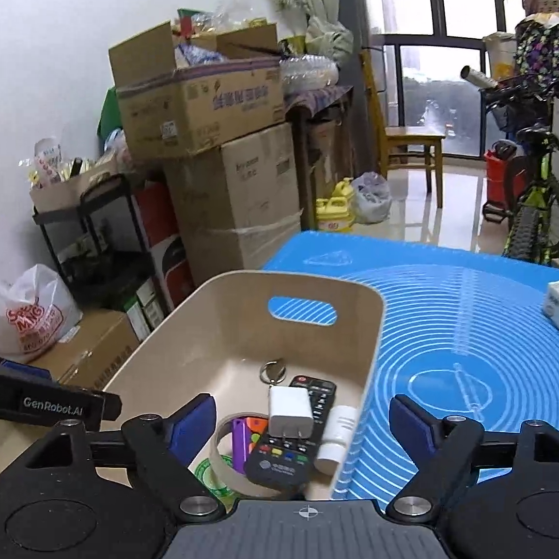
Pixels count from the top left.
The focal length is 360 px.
Q: In this gripper camera view, is the white charger block seen at <289, 402> too wide to fit between fingers that open to 0.06 metres? Return JSON.
A: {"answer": false}
Q: Relative to the white charger block seen at <289, 402>, where is the beige bin seen at <214, 345> along the camera's left/right, up/down and forward/back axes? (in meters) Roughly is fine. Count right and up and forward as positive. Return JSON.
A: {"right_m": -0.09, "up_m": 0.04, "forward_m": 0.11}
